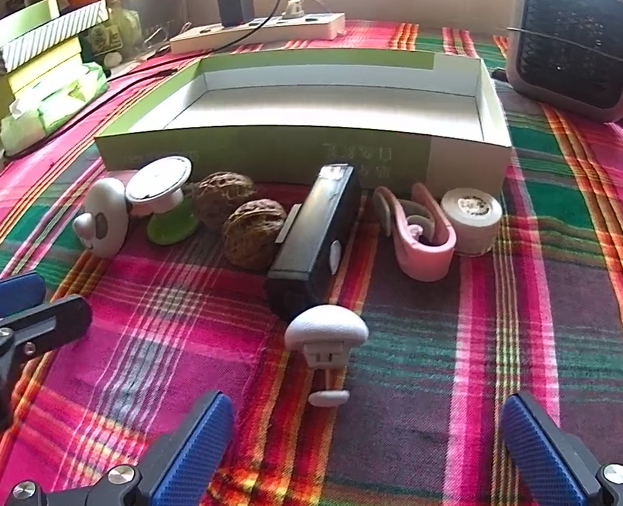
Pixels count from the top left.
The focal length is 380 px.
<question>the depth at the small grey heater seen at x=581, y=42?
A) 21 cm B) 41 cm</question>
<answer>A</answer>
<question>the depth at the white tape roll seen at x=471, y=214?
A) 7 cm B) 15 cm</question>
<answer>B</answer>
<question>the depth at the white panda-face toy seen at x=102, y=226?
A) 7 cm B) 11 cm C) 27 cm D) 17 cm</question>
<answer>D</answer>
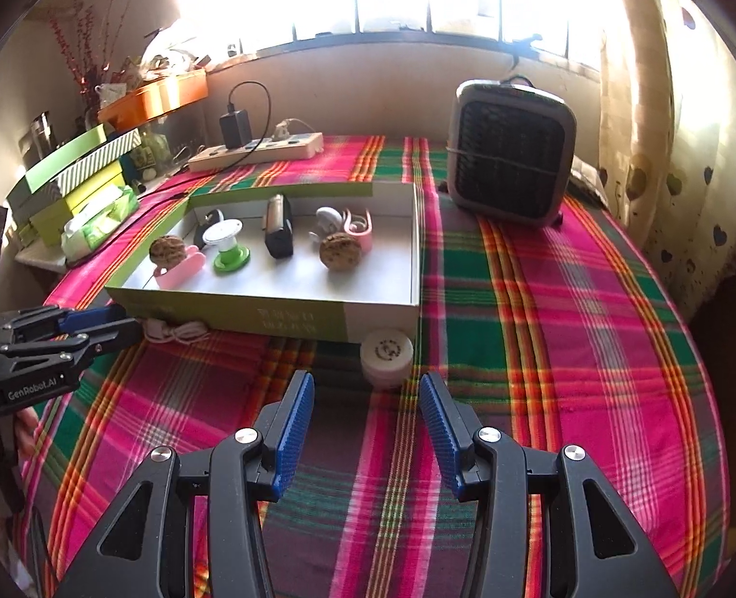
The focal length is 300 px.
<question>the depth at the plaid-covered bench seen at x=560, y=318?
A) 6 cm B) 18 cm C) 10 cm D) 31 cm</question>
<answer>B</answer>
<question>the depth at the spot at pixel x=397, y=148?
A) 44 cm B) 97 cm C) 65 cm</question>
<answer>A</answer>
<question>the depth at the spot at pixel x=359, y=273?
A) 13 cm B) 21 cm C) 7 cm</question>
<answer>B</answer>
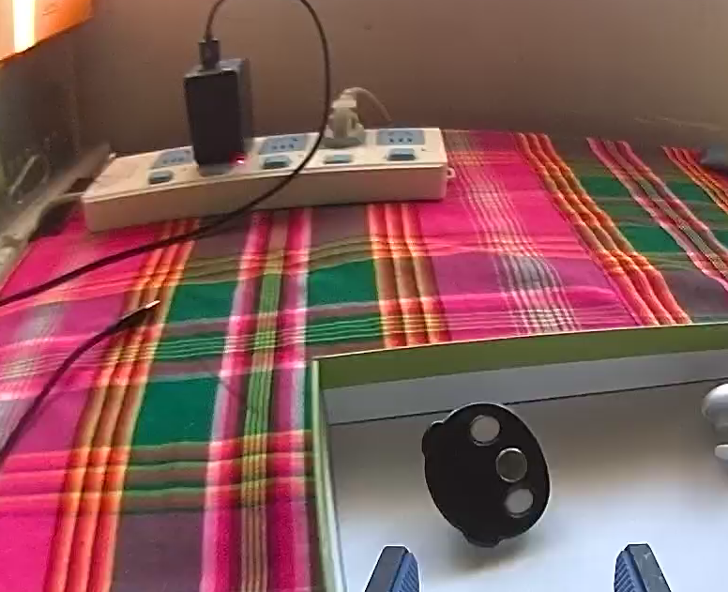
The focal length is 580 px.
<question>the depth at the black oval disc seen at x=487, y=476?
A) 84 cm B) 17 cm C) 184 cm D) 38 cm</question>
<answer>B</answer>
<question>the depth at the power strip seen at x=271, y=175?
A) 68 cm B) 128 cm C) 36 cm</question>
<answer>C</answer>
<question>the depth at the spot at pixel x=727, y=326?
A) 73 cm B) 39 cm C) 11 cm D) 21 cm</question>
<answer>D</answer>
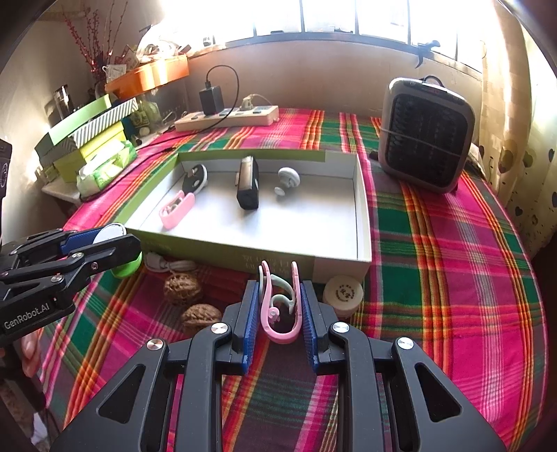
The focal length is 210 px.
<question>the depth at the spot at pixel x=149, y=225?
A) 22 cm B) 15 cm C) 32 cm</question>
<answer>A</answer>
<question>the depth at the desk seen at x=435, y=250?
A) 7 cm B) 4 cm C) 11 cm D) 17 cm</question>
<answer>D</answer>
<question>the depth at the spot at pixel x=236, y=310?
A) 39 cm B) 9 cm C) 24 cm D) 15 cm</question>
<answer>B</answer>
